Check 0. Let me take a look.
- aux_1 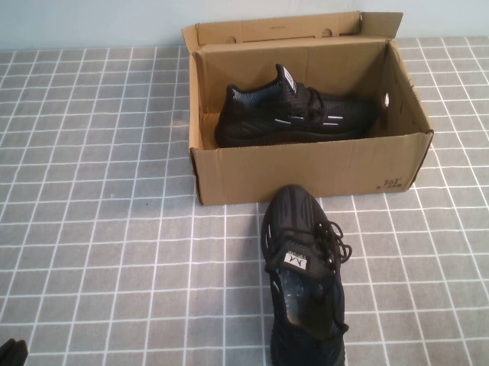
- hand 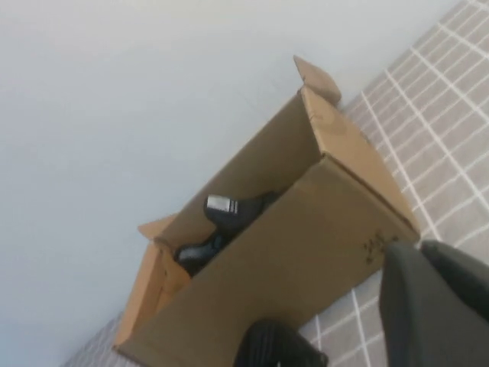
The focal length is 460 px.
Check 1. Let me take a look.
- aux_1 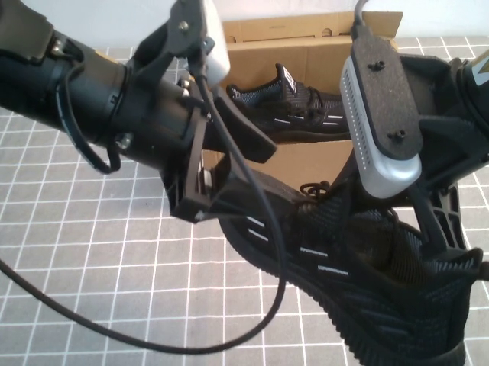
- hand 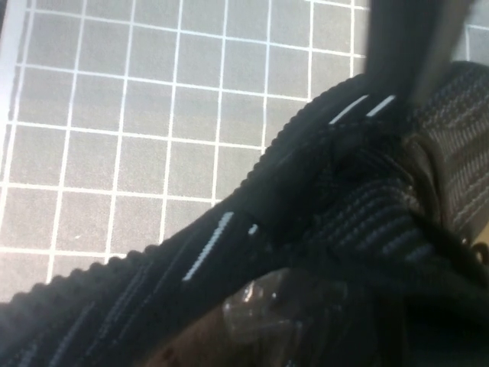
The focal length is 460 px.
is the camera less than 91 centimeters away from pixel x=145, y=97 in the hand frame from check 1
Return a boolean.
true
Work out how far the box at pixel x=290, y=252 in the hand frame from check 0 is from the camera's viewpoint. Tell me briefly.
39.8 centimeters, roughly.
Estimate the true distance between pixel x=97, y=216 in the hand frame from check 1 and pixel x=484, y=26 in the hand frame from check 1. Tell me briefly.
Estimated: 40.5 centimeters.
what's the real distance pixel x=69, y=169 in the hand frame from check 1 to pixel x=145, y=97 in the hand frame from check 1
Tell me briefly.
roughly 8.2 centimeters
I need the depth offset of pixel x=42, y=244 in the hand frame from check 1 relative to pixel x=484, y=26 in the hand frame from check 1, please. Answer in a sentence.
I'd say -11.4 centimeters.
